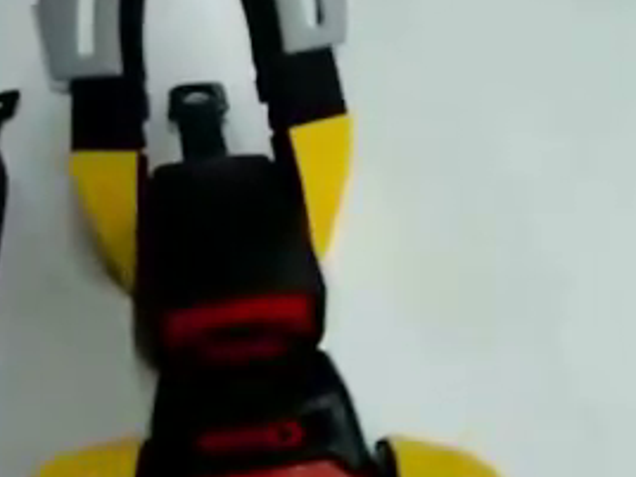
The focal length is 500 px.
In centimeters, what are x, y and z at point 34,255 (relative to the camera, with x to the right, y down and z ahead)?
(-10.5, 0.7, 16.5)

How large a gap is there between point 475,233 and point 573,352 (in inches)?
2.39

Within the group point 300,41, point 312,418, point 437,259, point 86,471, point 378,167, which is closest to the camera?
point 86,471

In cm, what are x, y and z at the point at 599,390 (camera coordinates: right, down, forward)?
(9.6, 5.1, 14.5)

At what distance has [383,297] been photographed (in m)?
0.166

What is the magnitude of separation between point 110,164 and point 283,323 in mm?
67

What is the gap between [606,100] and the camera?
28.7 cm

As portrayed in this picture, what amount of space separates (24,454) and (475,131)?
23.5 cm

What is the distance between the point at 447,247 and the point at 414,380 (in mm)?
58

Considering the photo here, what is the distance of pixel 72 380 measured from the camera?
0.437 ft

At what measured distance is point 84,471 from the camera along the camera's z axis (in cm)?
8.2

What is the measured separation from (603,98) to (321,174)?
248mm

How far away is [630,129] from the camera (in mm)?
266

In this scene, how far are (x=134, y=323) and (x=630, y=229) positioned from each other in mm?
213

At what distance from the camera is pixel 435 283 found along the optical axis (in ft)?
0.564

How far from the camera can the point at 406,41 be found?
31.1 centimetres

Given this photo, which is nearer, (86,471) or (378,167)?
(86,471)

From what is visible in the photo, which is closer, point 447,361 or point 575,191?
point 447,361

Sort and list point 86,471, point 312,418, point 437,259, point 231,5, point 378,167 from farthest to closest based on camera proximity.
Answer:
point 231,5
point 378,167
point 437,259
point 312,418
point 86,471

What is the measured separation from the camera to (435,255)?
182 millimetres

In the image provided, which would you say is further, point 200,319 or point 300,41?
point 300,41

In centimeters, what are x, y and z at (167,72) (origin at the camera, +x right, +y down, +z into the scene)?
(-8.3, -9.4, 26.3)

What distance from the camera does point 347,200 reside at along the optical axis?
198 mm
